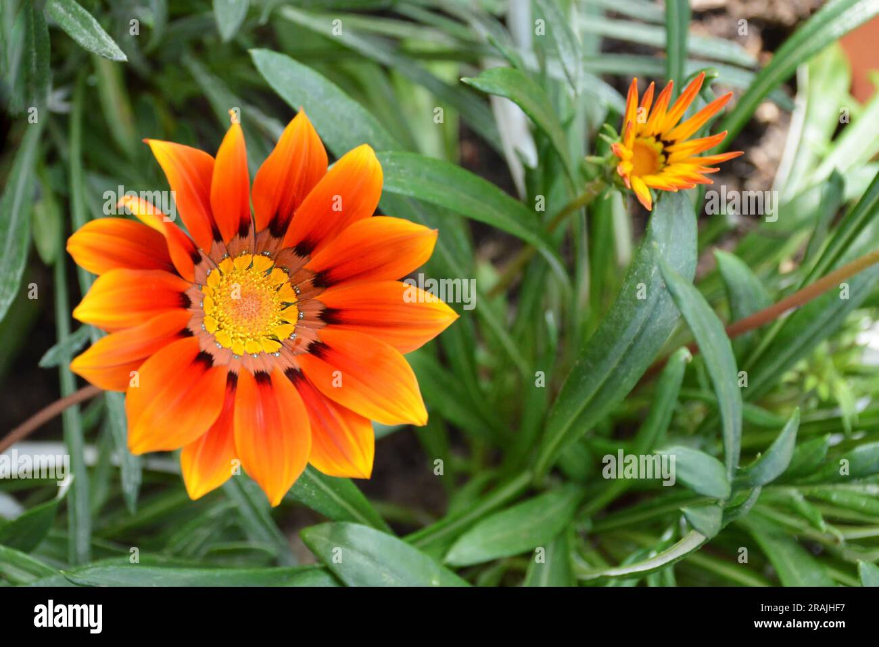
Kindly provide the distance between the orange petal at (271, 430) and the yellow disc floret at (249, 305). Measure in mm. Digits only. 34
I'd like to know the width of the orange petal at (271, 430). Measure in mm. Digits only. 14
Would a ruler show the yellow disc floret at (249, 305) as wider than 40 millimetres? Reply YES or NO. NO
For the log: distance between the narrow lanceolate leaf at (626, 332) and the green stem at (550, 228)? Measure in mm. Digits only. 44
